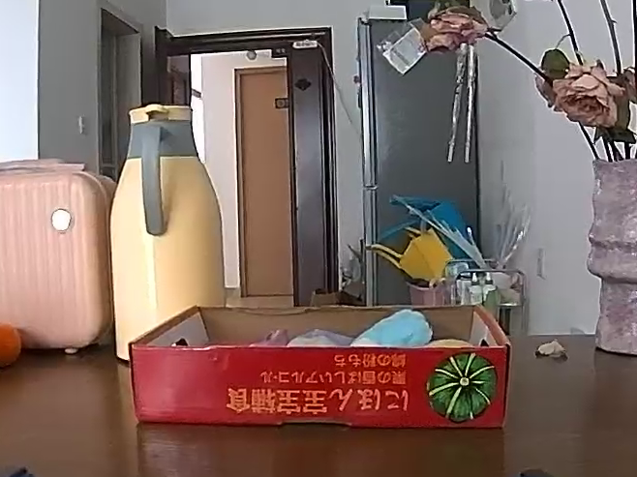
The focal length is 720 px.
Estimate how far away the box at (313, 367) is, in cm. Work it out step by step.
Physical span ≈ 32.2 cm
Edge pixels: (132, 369), (508, 366)
Span in pixels = √((508 − 132)² + (369 − 366)²) = 376 px
Depth = focal length × physical span / span in pixels = 720 × 32.2 / 376 = 61.7 cm
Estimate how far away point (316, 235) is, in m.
5.175
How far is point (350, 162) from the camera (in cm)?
497.6
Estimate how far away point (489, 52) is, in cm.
287.7
